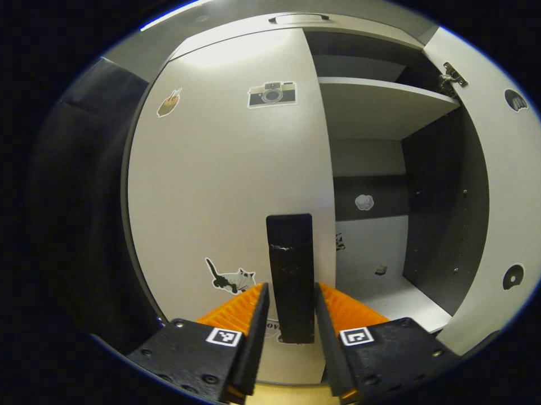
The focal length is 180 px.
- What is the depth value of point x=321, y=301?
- 10.2 cm
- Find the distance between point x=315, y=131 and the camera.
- 13.7 cm
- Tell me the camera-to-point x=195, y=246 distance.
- 16.7 cm
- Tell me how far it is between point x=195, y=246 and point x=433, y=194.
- 41.1 cm
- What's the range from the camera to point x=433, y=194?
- 24.8 cm
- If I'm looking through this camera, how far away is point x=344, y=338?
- 5.1 cm
